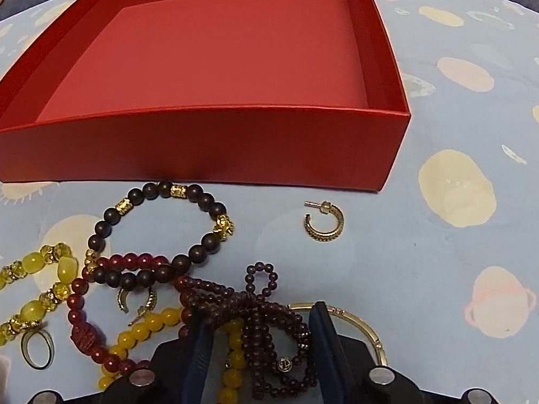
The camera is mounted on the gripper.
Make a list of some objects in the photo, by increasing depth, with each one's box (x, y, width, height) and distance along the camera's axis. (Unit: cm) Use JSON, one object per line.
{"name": "dark brown beaded bracelet", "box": [174, 262, 144, 138], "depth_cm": 11.7}
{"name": "red beaded bracelet", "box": [67, 253, 121, 122], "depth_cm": 12.2}
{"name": "gold ring", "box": [287, 303, 101, 63], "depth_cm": 12.3}
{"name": "gold ring", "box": [116, 286, 42, 40], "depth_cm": 13.3}
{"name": "dark brown beaded bracelet", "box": [83, 181, 151, 109], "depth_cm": 13.5}
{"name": "gold hoop earring", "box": [304, 201, 40, 41], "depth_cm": 14.8}

